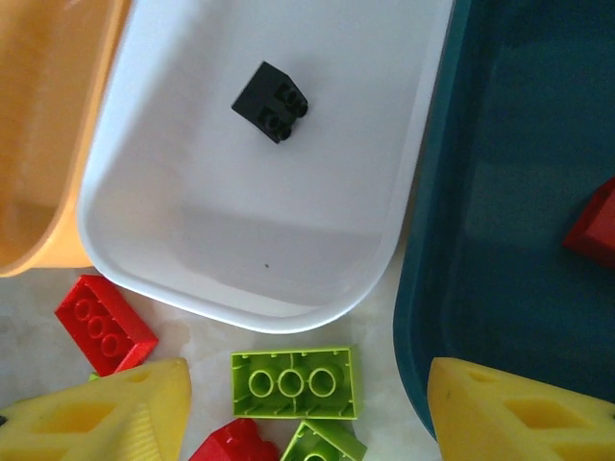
In a Ken Burns effect going from the red lego at (113, 338) to the small black lego at (270, 101), does the view drift left or right?
right

Suppose the red lego at (113, 338) gets towed away from the small black lego at (270, 101). Which side of the red lego at (113, 338) is at the back, left or right?
right

